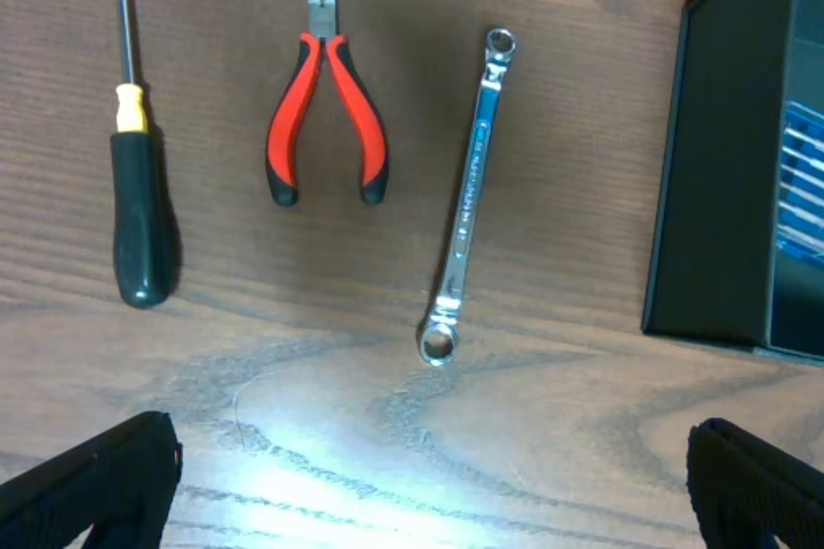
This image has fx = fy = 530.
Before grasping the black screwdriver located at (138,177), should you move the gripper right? No
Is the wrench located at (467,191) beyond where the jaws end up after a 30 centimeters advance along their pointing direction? No
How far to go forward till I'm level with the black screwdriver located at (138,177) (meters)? 0.145 meters
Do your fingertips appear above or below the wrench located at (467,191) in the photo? Below
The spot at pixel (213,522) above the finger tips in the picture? No
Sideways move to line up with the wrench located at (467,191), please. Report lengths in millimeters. Right: 15 millimeters
